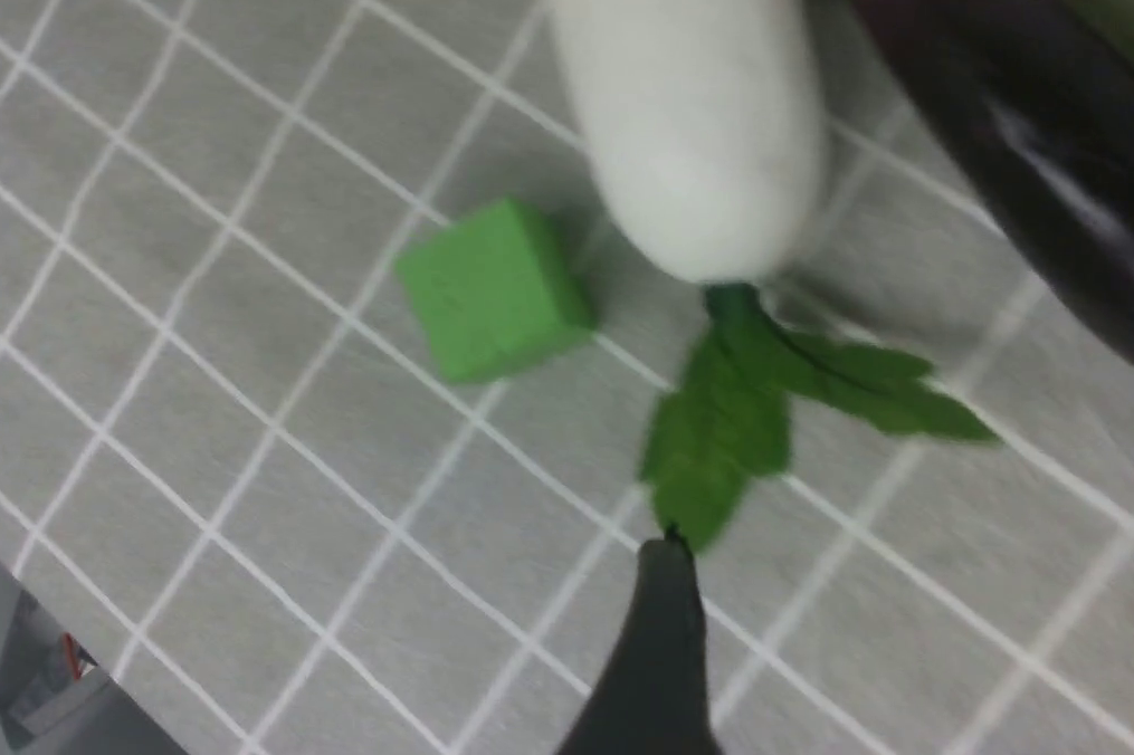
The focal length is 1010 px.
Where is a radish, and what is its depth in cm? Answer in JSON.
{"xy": [679, 25], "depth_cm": 21.9}
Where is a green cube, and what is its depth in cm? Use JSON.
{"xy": [496, 298], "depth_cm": 24.7}
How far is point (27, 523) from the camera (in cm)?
32.9
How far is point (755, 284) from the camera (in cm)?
26.3
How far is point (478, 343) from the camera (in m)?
0.248
